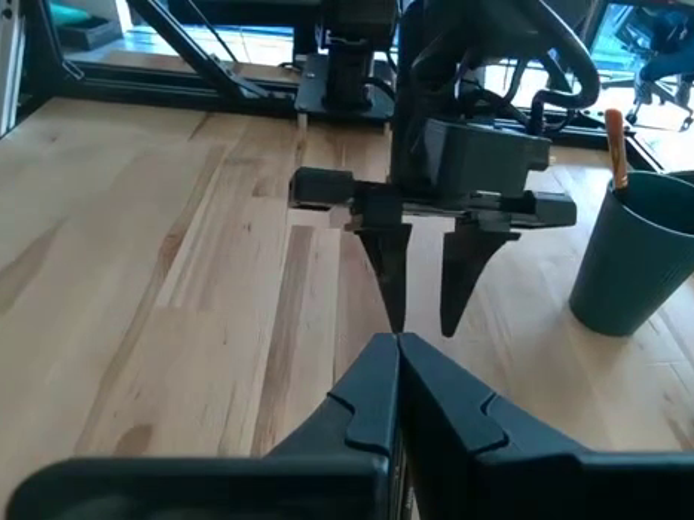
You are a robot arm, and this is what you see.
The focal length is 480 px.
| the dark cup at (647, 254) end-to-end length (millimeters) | 119 |
